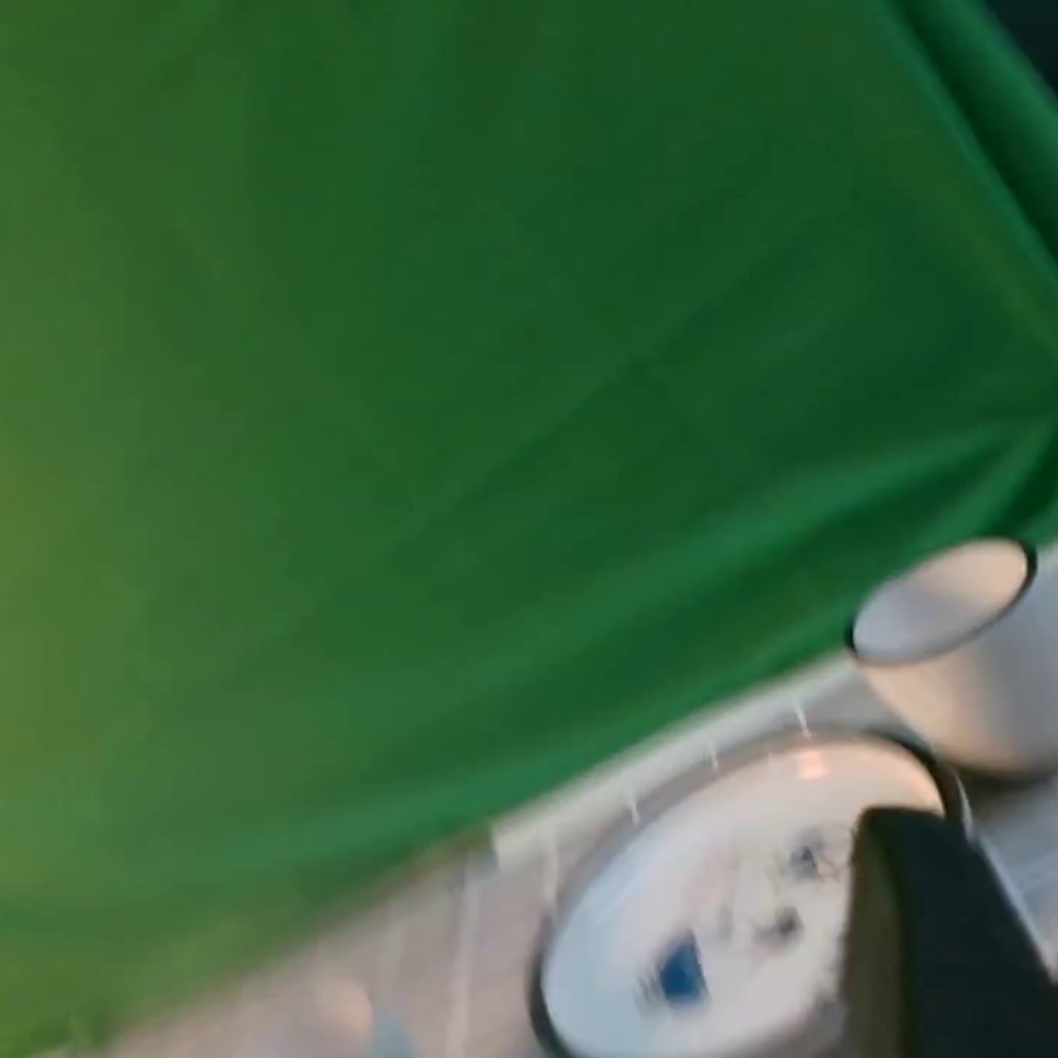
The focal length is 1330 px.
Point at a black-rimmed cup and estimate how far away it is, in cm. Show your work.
Position in the image: (972, 660)
Endpoints: (923, 563), (1033, 776)
Apparent size = √((1033 - 923)² + (776 - 563)²) = 240 px
Real size ≈ 9.1 cm
Distance = focal length · real size / apparent size = 1330 · 9.1 / 240 = 50.4 cm
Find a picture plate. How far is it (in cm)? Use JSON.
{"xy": [720, 898], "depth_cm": 54.3}
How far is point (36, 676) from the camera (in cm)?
74.1
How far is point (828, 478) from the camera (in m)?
0.66
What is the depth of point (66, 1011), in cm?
83.0
